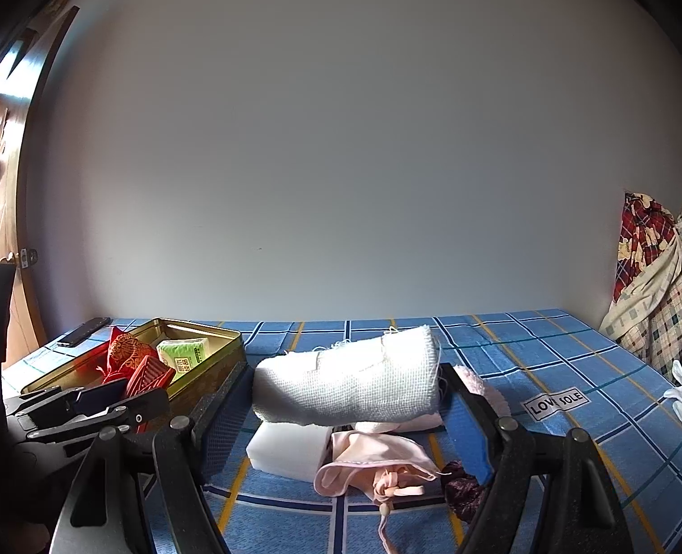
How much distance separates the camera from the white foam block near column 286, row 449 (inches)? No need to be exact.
approx. 7 inches
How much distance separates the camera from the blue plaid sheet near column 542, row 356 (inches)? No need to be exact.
approx. 12 inches
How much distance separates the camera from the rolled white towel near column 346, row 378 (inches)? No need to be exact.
approx. 4 inches
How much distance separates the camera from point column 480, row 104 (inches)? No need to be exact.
approx. 15 inches
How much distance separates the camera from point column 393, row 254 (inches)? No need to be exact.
approx. 18 inches
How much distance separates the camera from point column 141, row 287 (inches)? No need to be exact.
approx. 19 inches
